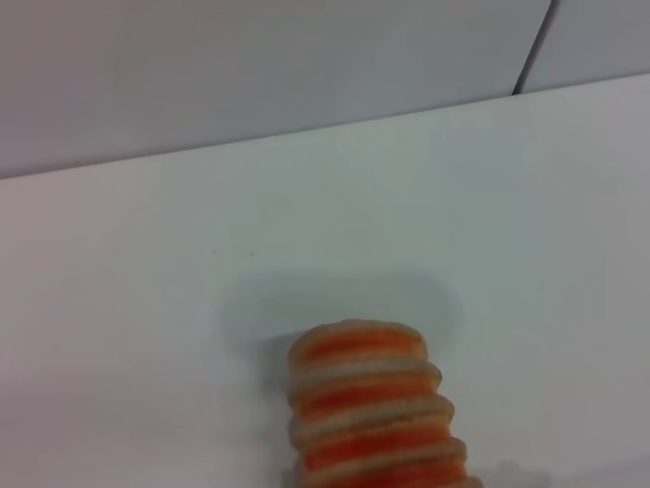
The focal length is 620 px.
Is pixel x=402, y=175 at less than 20 cm from the camera? No
Can you tell how far pixel x=483, y=356 is from the camera? I need it in centimetres. About 29.1 cm
how far away is pixel x=195, y=71 from the camera in this shot
I need it in centimetres. About 30.1 cm
How far away does pixel x=141, y=143 sit from the point where this was shot? I need it in centimetres. About 33.1 cm
Distance between pixel x=483, y=356 and pixel x=82, y=285 please
I need it in centimetres. About 19.7 cm
What is the direct line distance between pixel x=471, y=416 and pixel x=141, y=143? I need it in centimetres. About 21.5 cm
How far into the scene is pixel x=82, y=285, counting from the camera? I need it in centimetres. About 30.7 cm
